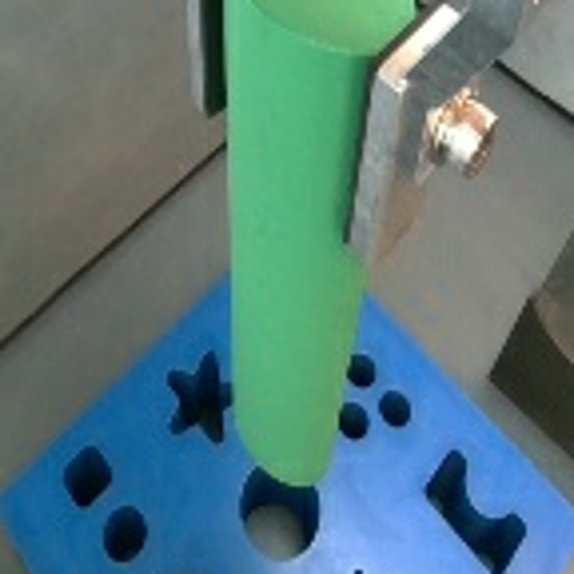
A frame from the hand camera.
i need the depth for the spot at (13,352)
418mm
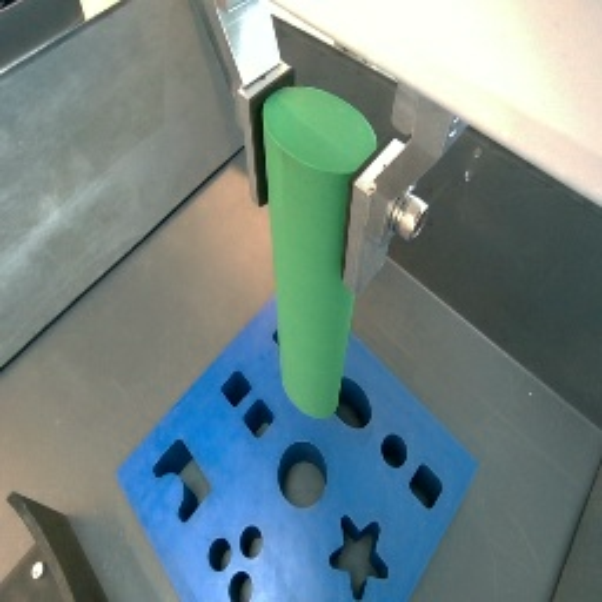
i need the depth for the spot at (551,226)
311mm
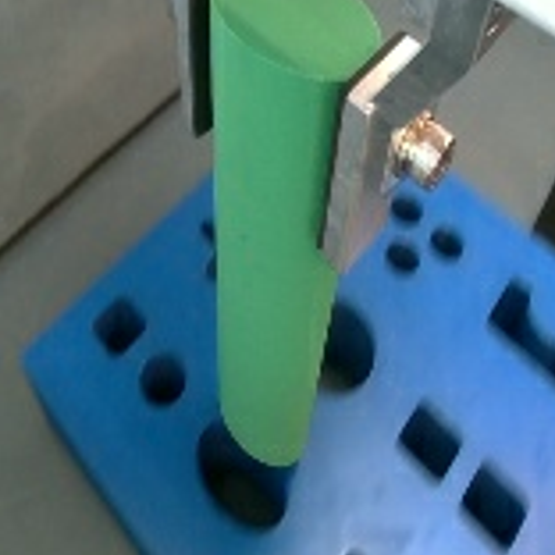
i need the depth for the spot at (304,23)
128mm
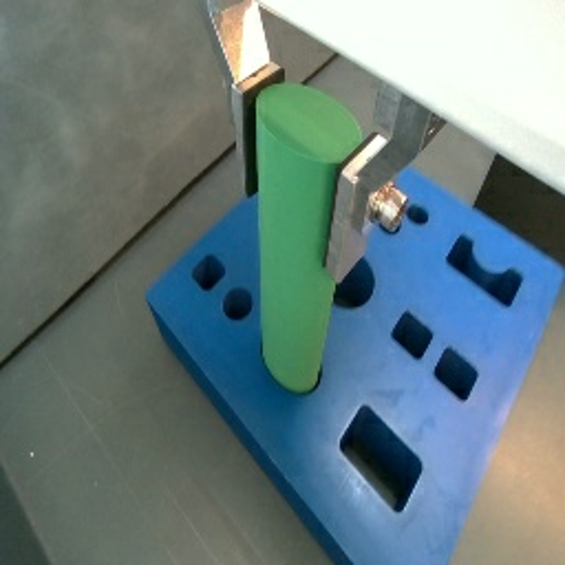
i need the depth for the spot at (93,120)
325mm
